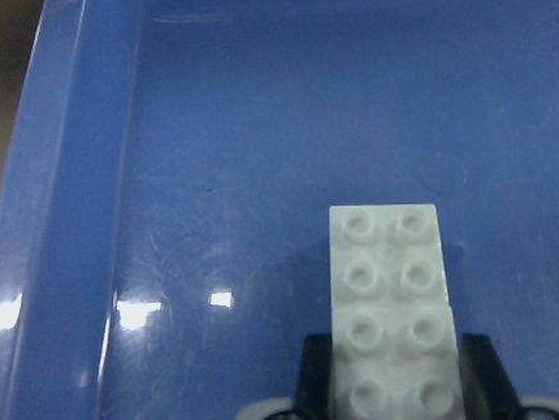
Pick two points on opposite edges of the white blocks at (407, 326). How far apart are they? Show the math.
Physical span ≈ 3.2 cm
Opposite edges: (332, 330), (454, 324)
Span in pixels = √((454 - 332)² + (330 - 324)²) = 122 px
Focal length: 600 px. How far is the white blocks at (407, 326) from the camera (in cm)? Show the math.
Distance from the camera = focal length · physical span / span in pixels = 600 · 3.2 / 122 = 15.7 cm
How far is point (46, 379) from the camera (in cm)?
15.2
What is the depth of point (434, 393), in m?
0.149
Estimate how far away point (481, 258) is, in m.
0.196
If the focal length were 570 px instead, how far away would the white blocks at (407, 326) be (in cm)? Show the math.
Distance from the camera = focal length · physical span / span in pixels = 570 · 3.2 / 122 = 15.0 cm
